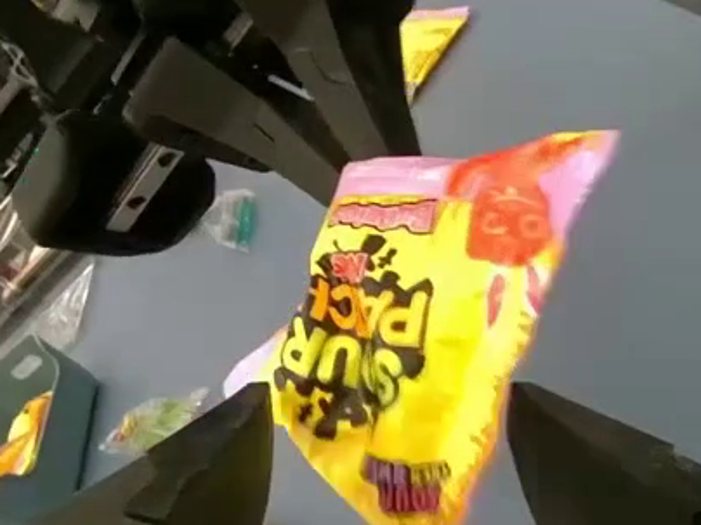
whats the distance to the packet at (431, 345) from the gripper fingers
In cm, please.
2.1 centimetres
